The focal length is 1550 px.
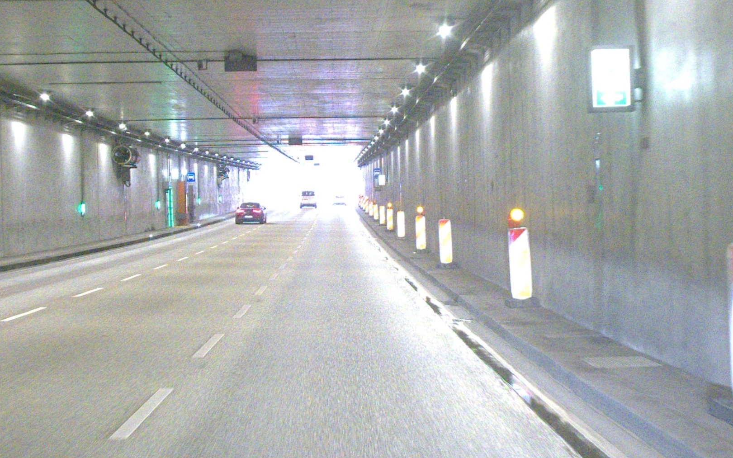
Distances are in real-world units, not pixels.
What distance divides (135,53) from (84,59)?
182 centimetres

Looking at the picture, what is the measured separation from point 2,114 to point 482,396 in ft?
103

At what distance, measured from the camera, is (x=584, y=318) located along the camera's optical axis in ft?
65.1

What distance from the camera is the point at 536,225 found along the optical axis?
22.9m

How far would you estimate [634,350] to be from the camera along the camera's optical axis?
16141 millimetres

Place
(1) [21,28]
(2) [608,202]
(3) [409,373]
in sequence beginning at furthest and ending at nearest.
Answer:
1. (1) [21,28]
2. (2) [608,202]
3. (3) [409,373]

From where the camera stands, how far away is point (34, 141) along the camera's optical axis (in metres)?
46.7

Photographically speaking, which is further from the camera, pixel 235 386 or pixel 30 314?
pixel 30 314

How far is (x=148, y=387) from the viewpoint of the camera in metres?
13.8

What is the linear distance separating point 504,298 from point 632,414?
45.6 ft

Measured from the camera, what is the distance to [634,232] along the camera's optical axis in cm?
1627

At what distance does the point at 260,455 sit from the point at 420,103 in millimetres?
45272

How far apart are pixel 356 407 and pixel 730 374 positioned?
2.97 meters

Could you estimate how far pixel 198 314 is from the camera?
23.5 meters

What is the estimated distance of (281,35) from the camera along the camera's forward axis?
3205 centimetres

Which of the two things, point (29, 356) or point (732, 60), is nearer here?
point (732, 60)

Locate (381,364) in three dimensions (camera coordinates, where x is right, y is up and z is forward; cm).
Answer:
(16, -139, 1603)

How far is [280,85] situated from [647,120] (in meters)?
30.9

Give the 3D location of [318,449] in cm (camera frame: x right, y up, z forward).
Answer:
(-32, -147, 1035)

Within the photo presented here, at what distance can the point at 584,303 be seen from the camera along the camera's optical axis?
19.8 metres

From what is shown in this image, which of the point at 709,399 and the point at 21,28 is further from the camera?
the point at 21,28

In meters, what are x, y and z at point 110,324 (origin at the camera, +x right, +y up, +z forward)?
(-3.53, -1.31, 21.31)

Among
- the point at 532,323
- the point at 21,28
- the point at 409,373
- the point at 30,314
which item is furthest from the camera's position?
the point at 21,28
